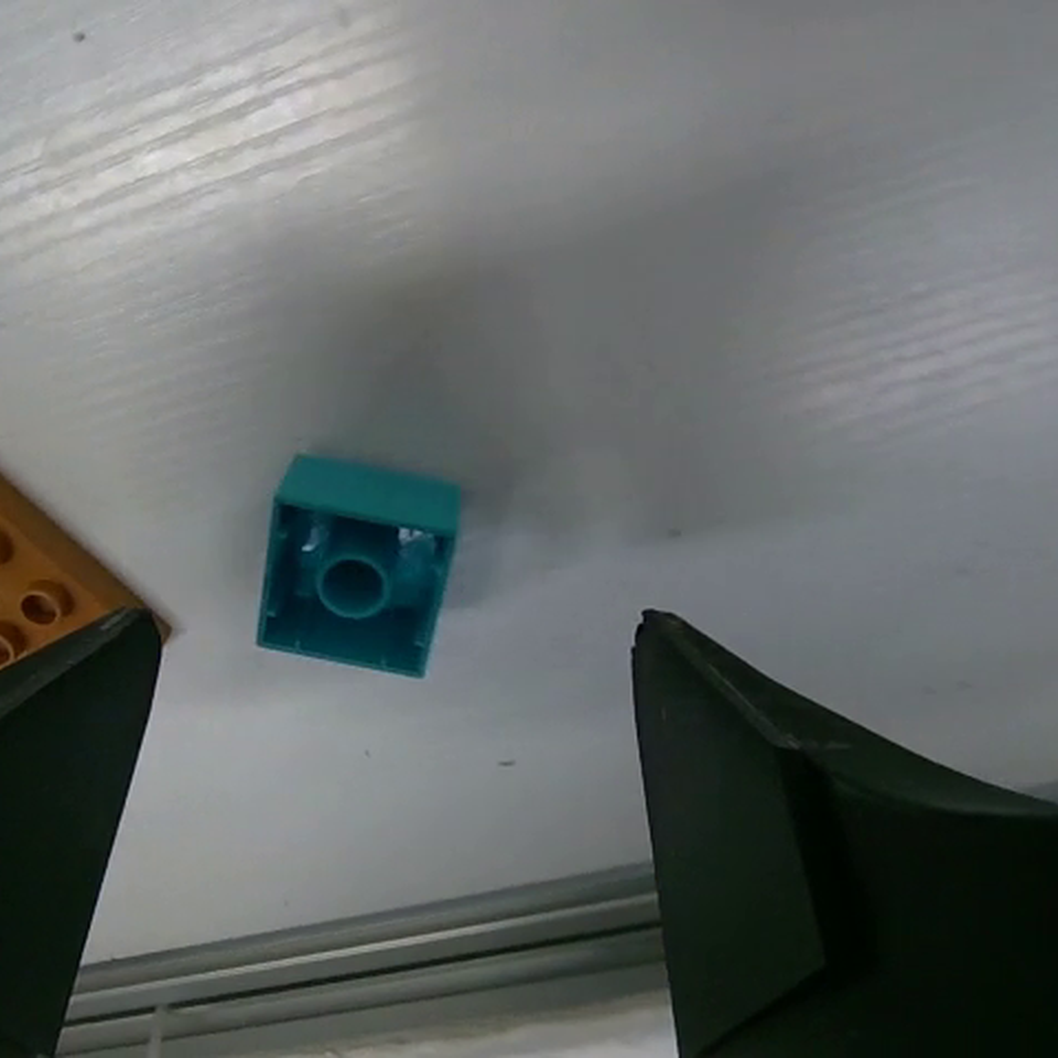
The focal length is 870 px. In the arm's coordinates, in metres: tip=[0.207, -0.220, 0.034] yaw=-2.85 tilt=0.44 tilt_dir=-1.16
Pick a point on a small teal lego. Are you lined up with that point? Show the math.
Small teal lego: pixel (360, 549)
Where the gripper would land: (376, 611)
Offset right in the picture ≈ -0.003 m
Offset up in the picture ≈ 0.012 m
Picture right, in the arm's axes = (cos(yaw), sin(yaw)) = (cos(-2.85), sin(-2.85)) = (-0.958, -0.287)
Picture up, in the arm's axes = (-sin(yaw), cos(yaw)) = (0.287, -0.958)
Move = offset right × picture right + offset up × picture up = -0.003 × (-0.958, -0.287) + 0.012 × (0.287, -0.958) = (0.006, -0.011) m
New position = tip + move = (0.207, -0.220) + (0.006, -0.011) = (0.213, -0.231) m
Length of the move = √(0.006² + (-0.011)²) = 0.013 m
Lined up (within 0.02 m)? 0.013 < 0.02, so yes
